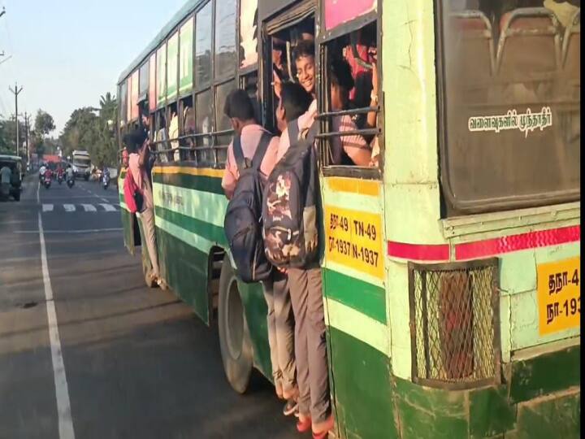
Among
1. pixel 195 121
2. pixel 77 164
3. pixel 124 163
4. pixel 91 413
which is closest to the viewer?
pixel 91 413

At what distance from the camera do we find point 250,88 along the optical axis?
5.24 metres

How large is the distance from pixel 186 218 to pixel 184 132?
0.80 meters

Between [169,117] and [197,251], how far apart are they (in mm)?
1886

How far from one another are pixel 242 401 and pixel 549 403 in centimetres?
285

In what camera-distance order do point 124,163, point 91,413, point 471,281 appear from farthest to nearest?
point 124,163 > point 91,413 > point 471,281

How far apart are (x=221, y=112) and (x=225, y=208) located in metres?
0.81

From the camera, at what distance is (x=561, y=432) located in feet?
10.4

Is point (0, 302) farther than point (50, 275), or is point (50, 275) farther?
point (50, 275)

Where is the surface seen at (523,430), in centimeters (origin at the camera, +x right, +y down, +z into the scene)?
(93, 85, 306)

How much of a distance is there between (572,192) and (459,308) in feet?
2.52

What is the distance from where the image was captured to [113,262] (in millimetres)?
13148

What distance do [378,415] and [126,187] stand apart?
7.21 meters

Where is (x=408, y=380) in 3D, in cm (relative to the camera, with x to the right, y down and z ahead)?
(46, 64, 302)

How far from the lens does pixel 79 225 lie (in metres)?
20.8

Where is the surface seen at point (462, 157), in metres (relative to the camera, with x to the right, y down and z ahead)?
(0.66, -0.24, 2.95)

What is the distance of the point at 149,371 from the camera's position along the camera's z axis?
6375mm

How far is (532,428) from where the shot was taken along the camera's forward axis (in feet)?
10.1

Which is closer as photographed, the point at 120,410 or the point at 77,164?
the point at 120,410

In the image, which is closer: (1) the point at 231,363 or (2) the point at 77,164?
(1) the point at 231,363

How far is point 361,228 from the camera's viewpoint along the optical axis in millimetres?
3354

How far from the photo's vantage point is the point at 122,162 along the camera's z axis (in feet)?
39.3

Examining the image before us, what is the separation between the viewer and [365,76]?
11.7 ft
